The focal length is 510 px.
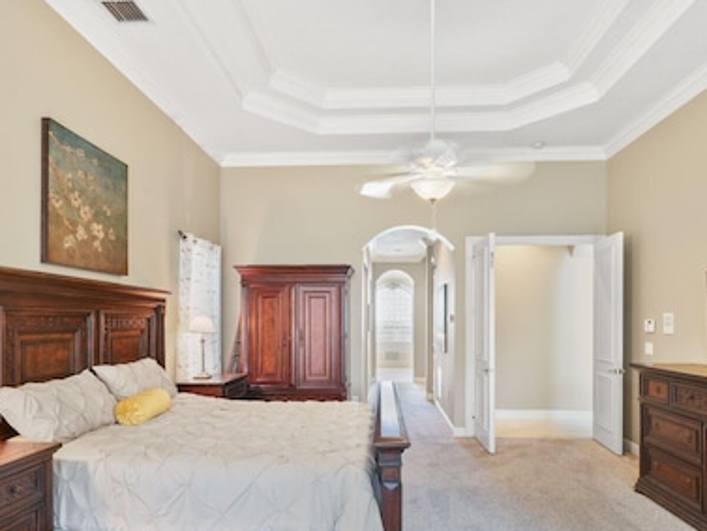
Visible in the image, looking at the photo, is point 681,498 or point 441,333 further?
point 441,333

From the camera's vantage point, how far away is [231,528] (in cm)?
216

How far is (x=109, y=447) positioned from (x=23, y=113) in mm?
1891

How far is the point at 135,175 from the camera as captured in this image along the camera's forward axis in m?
4.11

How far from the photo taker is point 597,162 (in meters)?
5.83

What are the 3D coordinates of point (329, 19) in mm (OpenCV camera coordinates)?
(-174, -1718, 3808)

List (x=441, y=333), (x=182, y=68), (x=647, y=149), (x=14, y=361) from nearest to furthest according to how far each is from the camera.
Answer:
(x=14, y=361)
(x=182, y=68)
(x=647, y=149)
(x=441, y=333)

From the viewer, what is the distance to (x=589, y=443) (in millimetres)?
5300

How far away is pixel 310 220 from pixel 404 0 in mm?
2807

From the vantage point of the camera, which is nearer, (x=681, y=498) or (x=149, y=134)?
(x=681, y=498)

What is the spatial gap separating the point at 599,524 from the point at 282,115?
428cm

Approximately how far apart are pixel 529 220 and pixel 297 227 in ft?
8.67

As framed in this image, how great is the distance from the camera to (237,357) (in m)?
5.66

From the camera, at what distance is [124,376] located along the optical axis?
10.9 feet

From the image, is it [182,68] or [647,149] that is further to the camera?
[647,149]

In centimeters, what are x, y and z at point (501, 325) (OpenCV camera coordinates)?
(201, 84, 688)

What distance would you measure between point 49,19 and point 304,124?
2.40 meters

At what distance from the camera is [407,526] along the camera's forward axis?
126 inches

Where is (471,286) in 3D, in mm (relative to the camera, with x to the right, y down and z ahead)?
(1313, 252, 5675)

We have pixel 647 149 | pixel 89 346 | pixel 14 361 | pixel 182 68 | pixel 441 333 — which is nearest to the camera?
pixel 14 361

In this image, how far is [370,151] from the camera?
231 inches

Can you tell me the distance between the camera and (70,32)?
3.35m

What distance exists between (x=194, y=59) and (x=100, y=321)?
2.05 m
